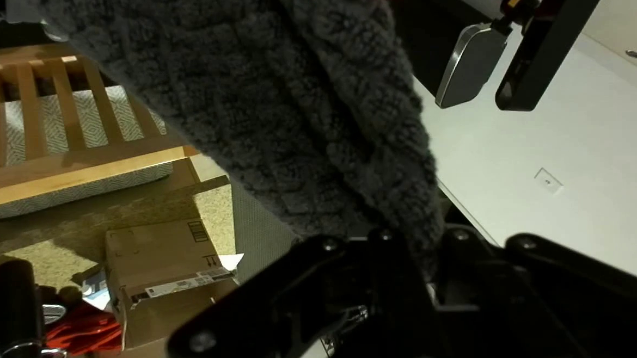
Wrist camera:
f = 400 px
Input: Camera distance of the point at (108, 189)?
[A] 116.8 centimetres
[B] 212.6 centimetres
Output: A
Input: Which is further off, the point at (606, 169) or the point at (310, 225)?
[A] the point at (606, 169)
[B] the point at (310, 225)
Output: A
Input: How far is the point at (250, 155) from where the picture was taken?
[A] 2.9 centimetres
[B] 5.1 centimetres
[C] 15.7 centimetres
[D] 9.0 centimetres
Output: C
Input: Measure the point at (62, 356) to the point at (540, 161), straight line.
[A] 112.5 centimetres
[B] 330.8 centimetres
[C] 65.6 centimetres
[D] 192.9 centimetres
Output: D
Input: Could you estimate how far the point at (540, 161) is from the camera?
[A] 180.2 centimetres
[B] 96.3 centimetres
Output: A
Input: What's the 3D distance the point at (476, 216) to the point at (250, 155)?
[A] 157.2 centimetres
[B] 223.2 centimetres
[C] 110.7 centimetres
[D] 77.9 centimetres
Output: B
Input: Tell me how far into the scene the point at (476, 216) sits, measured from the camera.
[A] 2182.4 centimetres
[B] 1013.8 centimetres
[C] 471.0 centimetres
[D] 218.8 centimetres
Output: D
